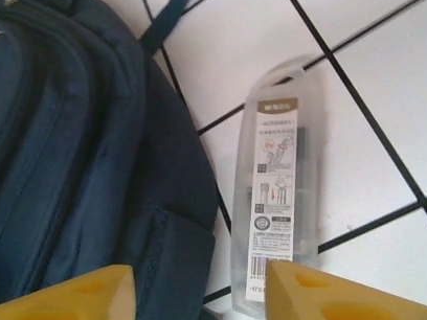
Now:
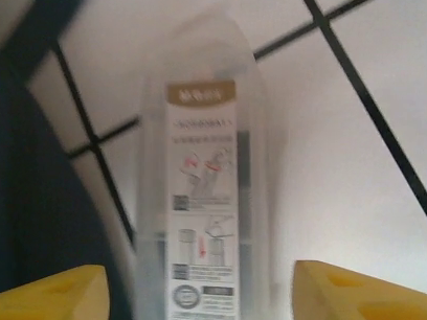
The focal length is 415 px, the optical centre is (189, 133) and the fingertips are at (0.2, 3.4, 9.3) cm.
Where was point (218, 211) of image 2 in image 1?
[284, 172]
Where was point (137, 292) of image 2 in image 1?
[232, 221]
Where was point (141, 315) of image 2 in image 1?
[234, 235]
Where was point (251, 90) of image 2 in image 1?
[309, 104]
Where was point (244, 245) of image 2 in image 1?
[298, 192]
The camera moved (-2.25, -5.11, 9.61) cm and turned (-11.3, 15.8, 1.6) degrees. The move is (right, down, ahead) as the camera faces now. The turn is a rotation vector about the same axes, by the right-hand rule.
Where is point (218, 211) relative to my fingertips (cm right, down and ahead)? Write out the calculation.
Match in image 1: (284, 172)
Lens distortion: small
Without the rotation = (284, 172) rotated by (11.3, -15.8, -1.6) degrees = (168, 88)
Shift in y = 88 - 211 = -123 px
Pixels from centre = 88 - 133 = -45 px
Depth = (focal length * move down - pixels from centre * move ahead) / shift = (415 * (-5.11) - (-45) * 9.61) / (-123) = (-2120.65 - (-432.45)) / (-123) = -1688.2 / (-123) = 13.7 cm
Right of the camera = (x - centre x) * depth / focal length = (218 - 189) * 13.7 / 415 = 1.0 cm
Down from the camera = (y - centre y) * depth / focal length = (211 - 133) * 13.7 / 415 = 2.6 cm
From the fingertips = (right, down, depth) - fingertips = (1.0, 2.6, 13.7) - (0.2, 3.4, 9.3) = (0.8, -0.8, 4.4) cm
If I closed now, would that point be between the fingertips? no
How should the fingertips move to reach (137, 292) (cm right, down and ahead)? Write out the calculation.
Match in image 1: (232, 221)
Lens distortion: small
Without the rotation = (232, 221) rotated by (11.3, -15.8, -1.6) degrees = (118, 138)
Shift in y = 138 - 292 = -154 px
Pixels from centre = 138 - 133 = 5 px
Depth = (focal length * move down - pixels from centre * move ahead) / shift = (415 * (-5.11) - 5 * 9.61) / (-154) = (-2120.65 - 48.05) / (-154) = -2168.7 / (-154) = 14.1 cm
Right of the camera = (x - centre x) * depth / focal length = (137 - 189) * 14.1 / 415 = -1.8 cm
Down from the camera = (y - centre y) * depth / focal length = (292 - 133) * 14.1 / 415 = 5.4 cm
From the fingertips = (right, down, depth) - fingertips = (-1.8, 5.4, 14.1) - (0.2, 3.4, 9.3) = (-2.0, 2.0, 4.8) cm
If I closed now, would that point be between the fingertips? no
